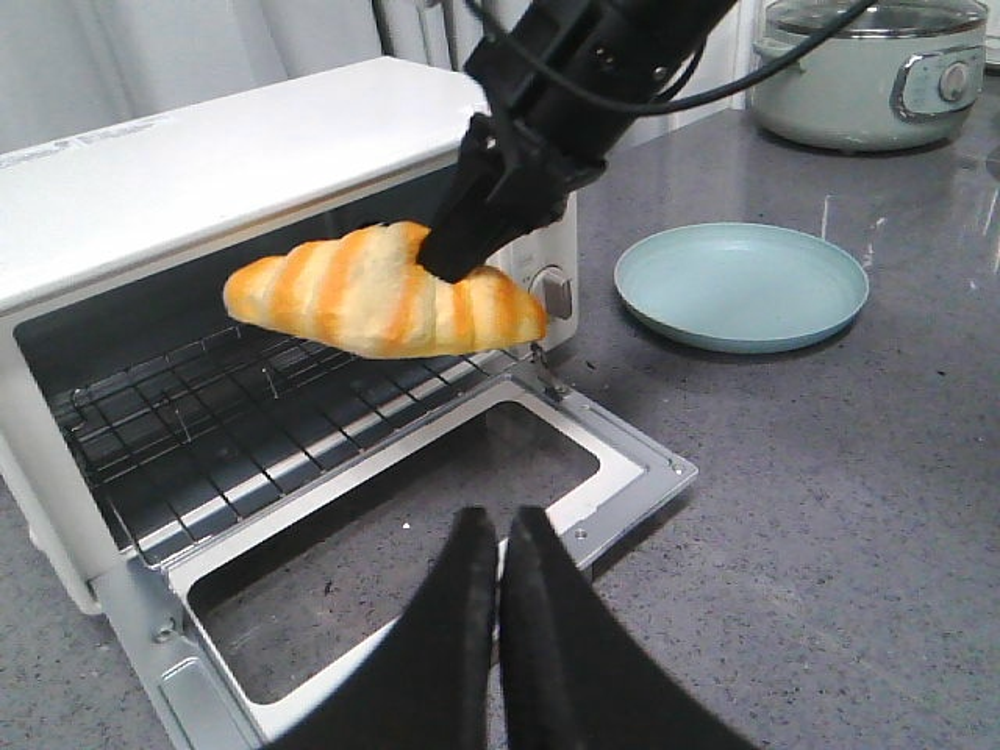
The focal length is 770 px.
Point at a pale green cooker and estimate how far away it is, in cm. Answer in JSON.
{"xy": [867, 71], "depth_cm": 82.7}
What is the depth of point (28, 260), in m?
0.327
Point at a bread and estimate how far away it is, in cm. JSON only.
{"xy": [383, 291], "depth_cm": 36.6}
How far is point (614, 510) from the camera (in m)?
0.415
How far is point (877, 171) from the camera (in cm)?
83.9
